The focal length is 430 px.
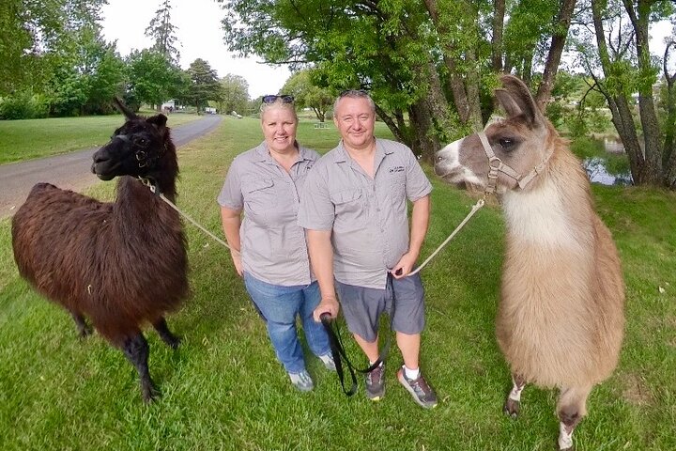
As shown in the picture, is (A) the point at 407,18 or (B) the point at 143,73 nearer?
(A) the point at 407,18

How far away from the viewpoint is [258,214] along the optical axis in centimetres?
248

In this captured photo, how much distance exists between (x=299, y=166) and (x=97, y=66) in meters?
48.3

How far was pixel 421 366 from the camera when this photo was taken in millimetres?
3303

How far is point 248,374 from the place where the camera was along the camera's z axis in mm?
3123

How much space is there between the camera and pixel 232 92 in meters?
79.9

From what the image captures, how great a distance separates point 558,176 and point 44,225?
3.53 meters

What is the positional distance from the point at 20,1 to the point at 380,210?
1605 cm

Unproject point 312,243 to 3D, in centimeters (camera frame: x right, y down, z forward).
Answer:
(-14, 10, 232)

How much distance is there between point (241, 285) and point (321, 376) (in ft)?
6.01

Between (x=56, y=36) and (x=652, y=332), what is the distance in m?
18.3

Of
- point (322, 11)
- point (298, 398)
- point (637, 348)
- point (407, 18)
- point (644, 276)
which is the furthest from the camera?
point (322, 11)

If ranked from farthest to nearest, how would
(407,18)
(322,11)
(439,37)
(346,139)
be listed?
(322,11) > (407,18) > (439,37) > (346,139)

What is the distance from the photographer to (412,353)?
9.23ft

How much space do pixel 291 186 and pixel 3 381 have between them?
8.00 feet

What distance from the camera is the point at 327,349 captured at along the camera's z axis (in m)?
3.34

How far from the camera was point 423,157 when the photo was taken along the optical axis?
13.2 metres

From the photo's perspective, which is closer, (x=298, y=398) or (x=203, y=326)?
(x=298, y=398)

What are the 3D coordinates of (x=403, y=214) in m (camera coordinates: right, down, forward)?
(0.36, -0.06, 2.38)

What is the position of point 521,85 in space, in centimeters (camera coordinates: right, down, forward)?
(81, -62, 190)

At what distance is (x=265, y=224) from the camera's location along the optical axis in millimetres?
2520

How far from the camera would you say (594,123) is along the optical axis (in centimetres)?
1326

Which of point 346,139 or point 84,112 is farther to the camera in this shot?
point 84,112
